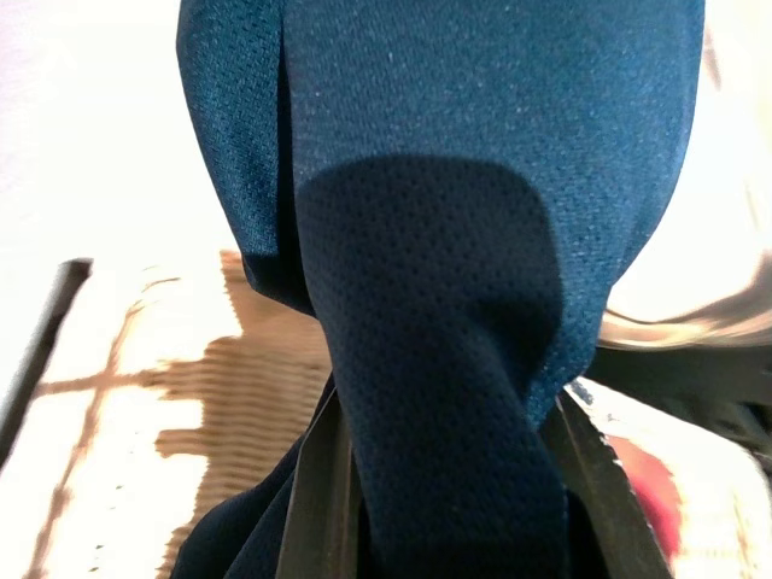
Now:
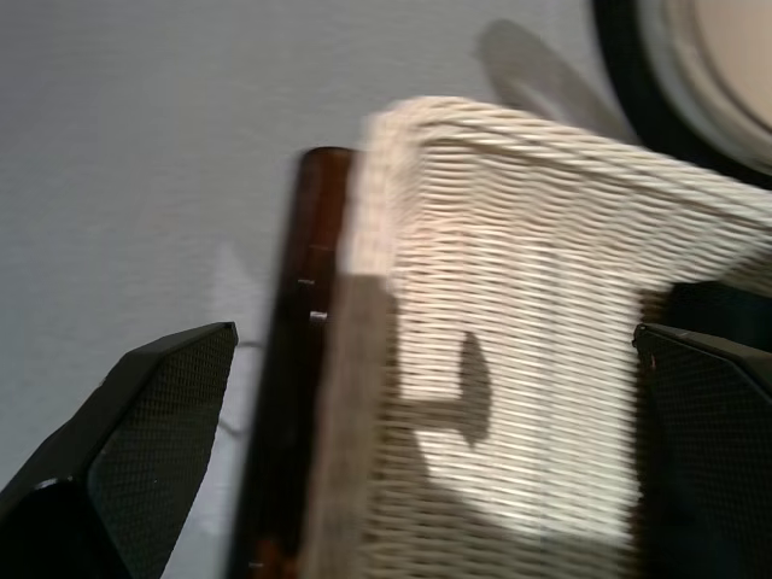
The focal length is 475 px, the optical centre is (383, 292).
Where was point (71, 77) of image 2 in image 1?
out of view
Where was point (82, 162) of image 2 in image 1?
out of view
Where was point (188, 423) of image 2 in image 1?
on the gripper
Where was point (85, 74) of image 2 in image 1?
out of view
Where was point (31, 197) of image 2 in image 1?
out of view
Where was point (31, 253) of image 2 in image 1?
out of view
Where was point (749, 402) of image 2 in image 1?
on the gripper
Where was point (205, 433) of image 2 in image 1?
on the gripper
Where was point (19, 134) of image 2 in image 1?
out of view
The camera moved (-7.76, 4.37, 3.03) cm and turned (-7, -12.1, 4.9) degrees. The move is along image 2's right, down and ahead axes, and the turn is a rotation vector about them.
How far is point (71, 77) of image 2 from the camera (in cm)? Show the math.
Same point in image 1: out of view, so can't triangulate
Depth ≈ 60.7 cm
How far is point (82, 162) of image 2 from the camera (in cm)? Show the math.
Same point in image 1: out of view, so can't triangulate
Depth ≈ 58.2 cm
